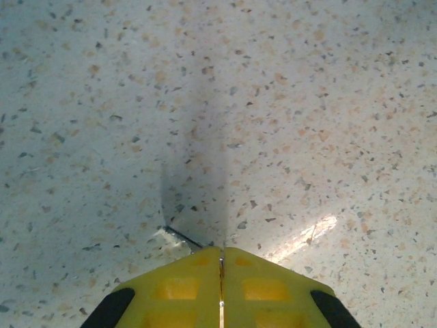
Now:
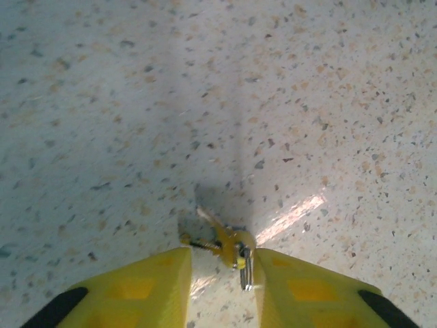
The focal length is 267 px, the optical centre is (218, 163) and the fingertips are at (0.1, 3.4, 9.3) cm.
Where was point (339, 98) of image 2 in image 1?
[321, 159]
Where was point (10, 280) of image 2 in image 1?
out of view
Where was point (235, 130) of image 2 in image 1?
[218, 193]
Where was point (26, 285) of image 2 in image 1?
out of view
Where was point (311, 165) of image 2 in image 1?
[294, 224]
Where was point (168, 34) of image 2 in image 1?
[153, 107]
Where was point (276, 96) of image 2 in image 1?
[258, 160]
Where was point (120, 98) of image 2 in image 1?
[109, 166]
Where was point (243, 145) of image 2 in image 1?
[226, 206]
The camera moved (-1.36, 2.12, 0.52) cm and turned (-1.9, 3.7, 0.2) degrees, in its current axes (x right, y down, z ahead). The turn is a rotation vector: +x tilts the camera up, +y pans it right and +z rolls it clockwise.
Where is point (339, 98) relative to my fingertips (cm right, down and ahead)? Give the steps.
Match in image 1: (321, 159)
Lens distortion: small
Without the rotation = (321, 159) rotated by (1.9, -3.7, -0.2) degrees = (302, 150)
Parallax in y = 150 - 98 = 52 px
Pixels from centre = 150 - 163 = -13 px
Depth = (focal length · move down - pixels from centre · move ahead) / parallax = (267 · 2.12 - (-13) · 0.52) / 52 = (566.04 - (-6.76)) / 52 = 572.8 / 52 = 11.0 cm
Right of the camera = (x - centre x) · depth / focal length = (339 - 218) · 11.0 / 267 = 5.0 cm
Down from the camera = (y - centre y) · depth / focal length = (98 - 163) · 11.0 / 267 = -2.7 cm
From the fingertips = (right, down, depth) - fingertips = (5.0, -2.7, 11.0) - (0.1, 3.4, 9.3) = (4.9, -6.1, 1.7) cm
Between the fingers? no
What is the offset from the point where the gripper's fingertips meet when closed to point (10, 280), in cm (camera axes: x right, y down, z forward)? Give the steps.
Match in image 1: out of view, so can't triangulate
Depth by eye ≈ 9.3 cm
Right of the camera = (x - centre x) · depth / focal length = (10 - 218) · 9.3 / 267 = -7.2 cm
Down from the camera = (y - centre y) · depth / focal length = (280 - 163) · 9.3 / 267 = 4.1 cm
From the fingertips = (right, down, depth) - fingertips = (-7.2, 4.1, 9.3) - (0.1, 3.4, 9.3) = (-7.3, 0.7, 0.0) cm
Between the fingers? no
